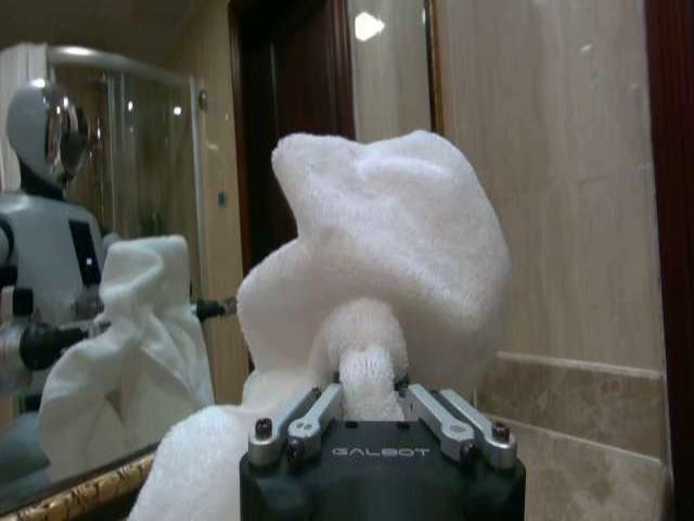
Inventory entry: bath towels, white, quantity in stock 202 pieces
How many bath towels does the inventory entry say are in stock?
202 pieces
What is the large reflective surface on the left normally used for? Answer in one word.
Grooming
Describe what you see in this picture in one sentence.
A black and silver gripper labelled GALBOT holds a fluffy white towel in a tiled bathroom, with a robot and the towel reflected in a mirror on the left.
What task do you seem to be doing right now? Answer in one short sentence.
I seem to be handling a white towel in a bathroom.
Distance, the spot at <617, 74> to the towel at <401, 239> in cm?
About 71.8 centimeters apart.
Depth to the towel at <401, 239>, please. I need it in cm.
Estimated at 22.4 centimeters.
